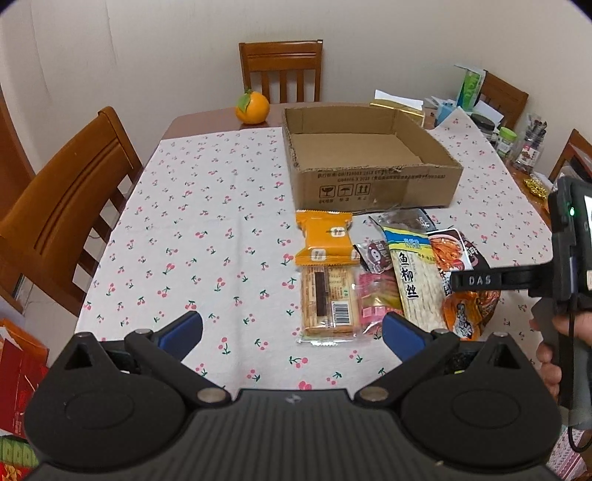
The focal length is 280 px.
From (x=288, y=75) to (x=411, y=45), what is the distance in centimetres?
69.1

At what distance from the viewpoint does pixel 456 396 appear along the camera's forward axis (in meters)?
0.05

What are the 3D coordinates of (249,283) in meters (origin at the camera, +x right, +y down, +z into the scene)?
(-0.048, 0.039, 0.304)

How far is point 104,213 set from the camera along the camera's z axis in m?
0.46

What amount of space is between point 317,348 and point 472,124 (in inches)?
24.74

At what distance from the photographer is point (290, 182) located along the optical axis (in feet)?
1.41

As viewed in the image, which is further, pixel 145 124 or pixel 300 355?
pixel 145 124

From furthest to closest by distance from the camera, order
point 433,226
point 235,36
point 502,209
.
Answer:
point 235,36 → point 502,209 → point 433,226

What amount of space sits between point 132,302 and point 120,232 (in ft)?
0.46

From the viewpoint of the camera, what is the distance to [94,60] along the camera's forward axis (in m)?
0.88

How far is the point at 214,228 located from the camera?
363 millimetres

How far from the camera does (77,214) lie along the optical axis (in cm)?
36.6

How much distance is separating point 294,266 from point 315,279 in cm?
4.3

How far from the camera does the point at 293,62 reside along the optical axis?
3.491 ft

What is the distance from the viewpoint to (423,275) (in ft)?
0.87

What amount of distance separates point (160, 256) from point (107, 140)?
0.33 meters

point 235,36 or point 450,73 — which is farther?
point 450,73

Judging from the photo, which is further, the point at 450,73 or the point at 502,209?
the point at 450,73

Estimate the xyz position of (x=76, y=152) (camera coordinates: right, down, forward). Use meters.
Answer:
(-0.397, -0.177, 0.367)

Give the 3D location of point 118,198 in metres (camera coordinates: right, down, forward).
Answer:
(-0.370, -0.107, 0.496)

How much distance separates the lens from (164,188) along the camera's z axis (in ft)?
1.42

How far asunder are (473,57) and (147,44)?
1764 mm

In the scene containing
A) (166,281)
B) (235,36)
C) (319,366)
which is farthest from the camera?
(235,36)
